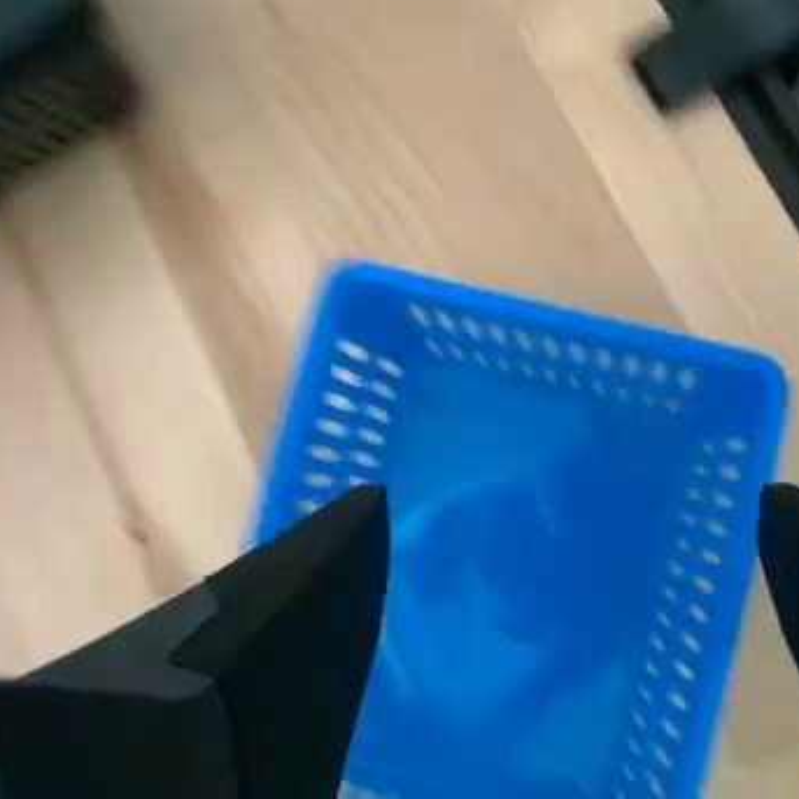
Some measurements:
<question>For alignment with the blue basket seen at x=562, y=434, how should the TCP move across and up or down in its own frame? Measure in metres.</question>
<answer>0.008 to the right; 0.039 down</answer>
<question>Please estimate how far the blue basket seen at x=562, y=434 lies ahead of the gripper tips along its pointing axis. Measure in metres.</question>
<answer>0.120</answer>
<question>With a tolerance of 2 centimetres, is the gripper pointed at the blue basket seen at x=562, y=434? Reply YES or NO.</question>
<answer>NO</answer>
